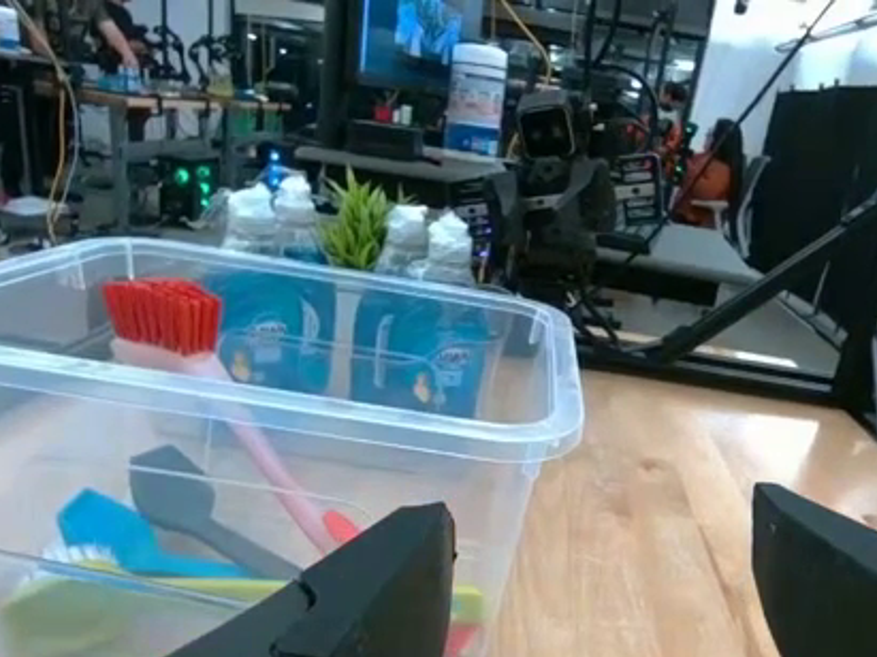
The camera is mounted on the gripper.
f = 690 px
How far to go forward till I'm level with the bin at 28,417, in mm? Estimated 110 mm.
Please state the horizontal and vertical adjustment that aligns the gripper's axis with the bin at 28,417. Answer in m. The gripper should go 0.174 m left and 0.029 m down.
